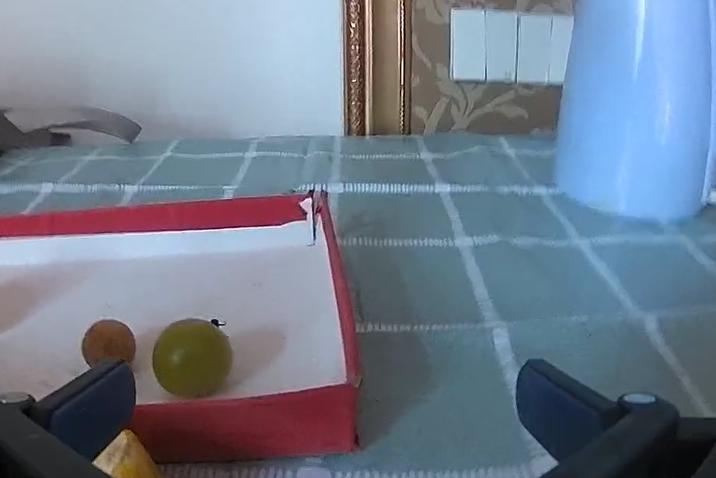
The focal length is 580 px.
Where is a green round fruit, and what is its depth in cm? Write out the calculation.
Location: (193, 355)
Edge pixels: (152, 358), (232, 358)
Span in the image = 232 − 152 = 80 px
True span ≈ 3.5 cm
Distance = focal length × true span / span in the image = 580 × 3.5 / 80 = 25.4 cm
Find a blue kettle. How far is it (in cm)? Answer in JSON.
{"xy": [643, 134], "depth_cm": 41.6}
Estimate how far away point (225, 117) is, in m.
0.820
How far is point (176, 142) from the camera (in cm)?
64.3
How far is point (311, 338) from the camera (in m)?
0.287
